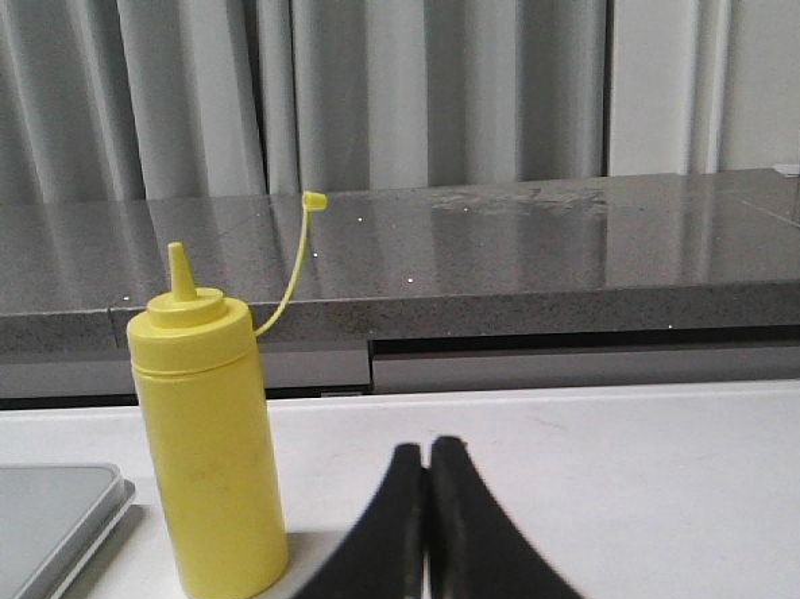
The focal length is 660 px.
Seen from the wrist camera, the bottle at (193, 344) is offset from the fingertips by 11.9 centimetres to the left.
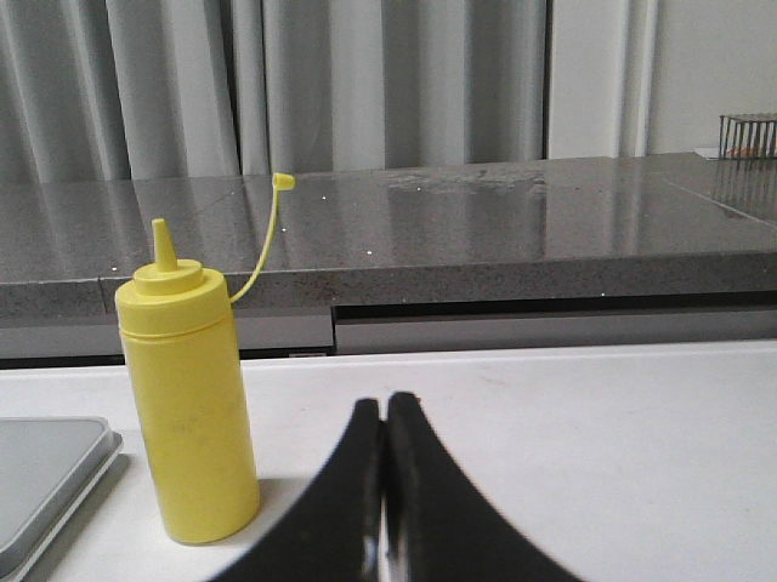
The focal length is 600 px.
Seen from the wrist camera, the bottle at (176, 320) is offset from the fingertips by 11.8 centimetres to the left.
